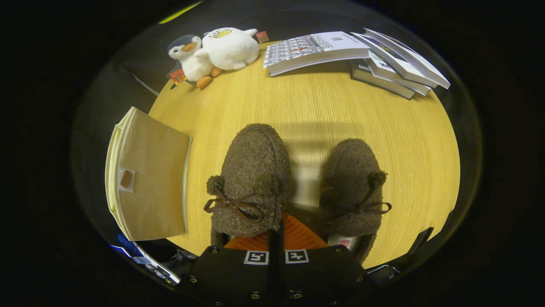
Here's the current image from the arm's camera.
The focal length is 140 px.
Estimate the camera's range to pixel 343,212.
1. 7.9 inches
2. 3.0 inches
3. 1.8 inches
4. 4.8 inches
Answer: 4
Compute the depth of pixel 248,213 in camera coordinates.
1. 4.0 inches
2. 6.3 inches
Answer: 1
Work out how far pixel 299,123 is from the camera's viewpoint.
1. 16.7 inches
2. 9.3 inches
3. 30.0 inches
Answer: 2
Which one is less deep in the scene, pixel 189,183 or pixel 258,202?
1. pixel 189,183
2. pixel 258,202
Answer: 2
